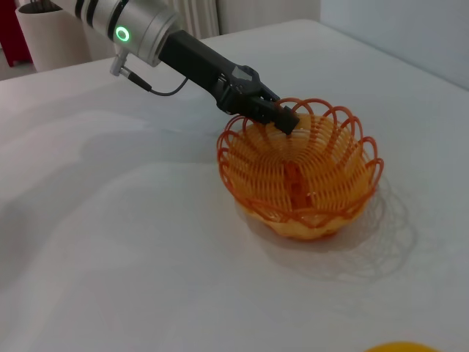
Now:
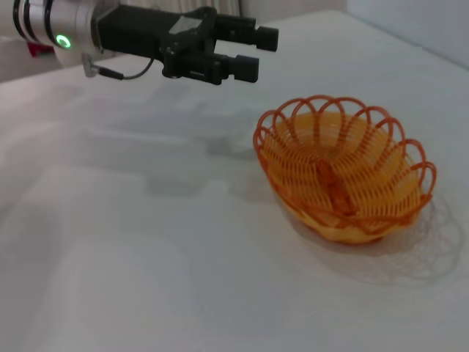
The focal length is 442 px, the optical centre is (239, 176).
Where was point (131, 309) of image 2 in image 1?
[100, 301]
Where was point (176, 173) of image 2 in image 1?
[149, 172]
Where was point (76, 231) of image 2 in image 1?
[47, 228]
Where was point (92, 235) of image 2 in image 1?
[63, 232]
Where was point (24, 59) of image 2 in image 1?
[1, 71]
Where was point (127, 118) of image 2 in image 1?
[102, 121]
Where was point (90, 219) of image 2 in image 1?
[61, 217]
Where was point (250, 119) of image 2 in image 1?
[223, 121]
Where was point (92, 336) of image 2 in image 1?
[61, 328]
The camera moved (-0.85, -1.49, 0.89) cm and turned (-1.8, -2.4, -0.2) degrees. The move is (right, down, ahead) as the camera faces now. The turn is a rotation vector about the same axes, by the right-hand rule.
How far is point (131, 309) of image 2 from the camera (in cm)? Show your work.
In image 1: (100, 301)
Lens distortion: small
With the camera's turn undone = (100, 301) rotated by (1.8, 2.4, 0.2) degrees = (121, 284)
Shift in y = 284 − 309 = -25 px
Pixels from centre = 284 − 176 = 108 px
Depth = (focal length × move down − pixels from centre × move ahead) / shift = (442 × (-1.49) − 108 × 0.89) / (-25) = (-658.58 − 96.12) / (-25) = -754.7 / (-25) = 30.2 cm
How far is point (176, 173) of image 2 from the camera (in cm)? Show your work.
In image 1: (149, 172)
Lens distortion: small
With the camera's turn undone = (149, 172) rotated by (1.8, 2.4, 0.2) degrees = (168, 158)
Shift in y = 158 − 173 = -15 px
Pixels from centre = 158 − 176 = -18 px
Depth = (focal length × move down − pixels from centre × move ahead) / shift = (442 × (-1.49) − (-18) × 0.89) / (-15) = (-658.58 − (-16.02)) / (-15) = -642.56 / (-15) = 42.8 cm
